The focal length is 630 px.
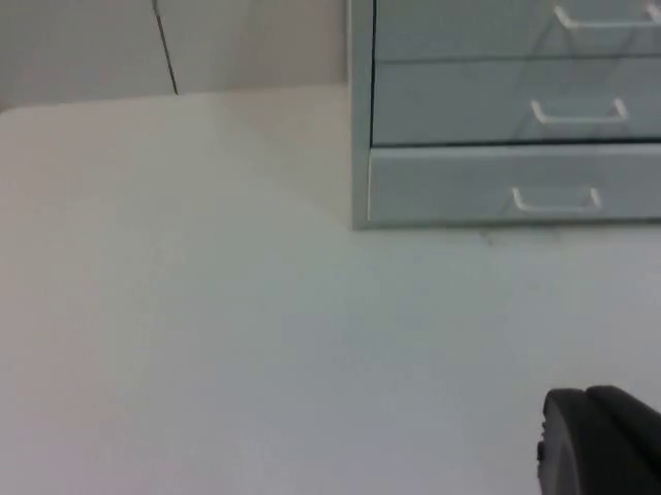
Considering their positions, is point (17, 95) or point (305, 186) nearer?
point (305, 186)

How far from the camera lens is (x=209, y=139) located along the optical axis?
0.705 metres

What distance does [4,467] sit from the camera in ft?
1.415

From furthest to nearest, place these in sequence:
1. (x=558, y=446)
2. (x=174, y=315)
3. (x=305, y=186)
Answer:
(x=305, y=186)
(x=174, y=315)
(x=558, y=446)

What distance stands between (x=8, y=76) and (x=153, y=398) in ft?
1.644

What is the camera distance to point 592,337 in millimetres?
496

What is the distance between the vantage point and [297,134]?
27.95 inches

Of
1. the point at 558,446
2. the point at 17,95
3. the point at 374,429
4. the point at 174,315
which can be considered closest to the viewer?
the point at 558,446

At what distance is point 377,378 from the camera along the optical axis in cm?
47.5

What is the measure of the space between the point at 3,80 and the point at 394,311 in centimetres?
56.7

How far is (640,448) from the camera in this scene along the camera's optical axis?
9.4 cm

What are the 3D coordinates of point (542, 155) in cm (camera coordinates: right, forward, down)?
(17.2, 52.6, -8.6)

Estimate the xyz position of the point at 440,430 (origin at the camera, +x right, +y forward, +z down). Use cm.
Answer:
(7.4, 44.4, 12.0)

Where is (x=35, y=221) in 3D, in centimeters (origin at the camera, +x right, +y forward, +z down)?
(-28.6, 61.1, -3.6)

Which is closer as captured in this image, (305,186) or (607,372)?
(607,372)

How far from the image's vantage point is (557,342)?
1.619 feet

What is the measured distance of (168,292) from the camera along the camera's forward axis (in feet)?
1.776

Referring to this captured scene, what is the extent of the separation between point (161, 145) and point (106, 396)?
1.056 ft

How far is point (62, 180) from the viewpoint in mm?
656

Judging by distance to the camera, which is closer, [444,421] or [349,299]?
[444,421]

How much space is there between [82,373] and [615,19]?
0.470 m

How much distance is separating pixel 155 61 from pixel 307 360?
460mm

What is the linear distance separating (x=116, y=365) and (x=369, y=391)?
195mm
